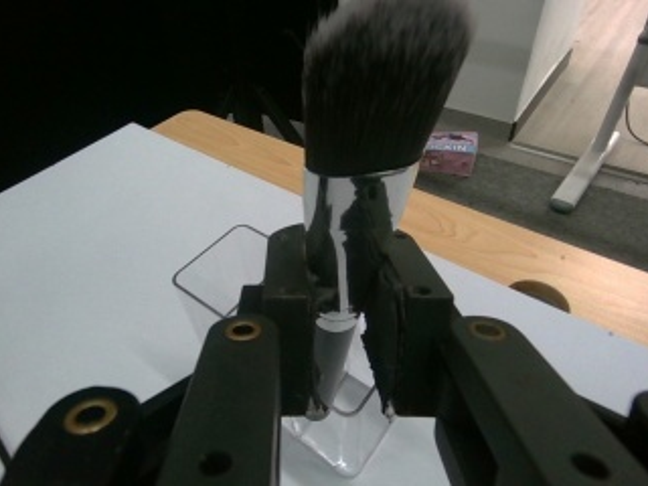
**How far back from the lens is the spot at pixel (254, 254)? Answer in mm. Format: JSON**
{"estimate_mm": 288}

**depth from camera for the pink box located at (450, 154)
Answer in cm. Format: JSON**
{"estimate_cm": 145.3}

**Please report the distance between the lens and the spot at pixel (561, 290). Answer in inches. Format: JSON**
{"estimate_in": 15.1}

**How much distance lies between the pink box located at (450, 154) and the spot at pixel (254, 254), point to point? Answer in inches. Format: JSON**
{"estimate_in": 50.5}

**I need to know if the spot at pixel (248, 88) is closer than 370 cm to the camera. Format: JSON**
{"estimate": true}

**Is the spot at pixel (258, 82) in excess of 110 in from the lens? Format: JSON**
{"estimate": false}

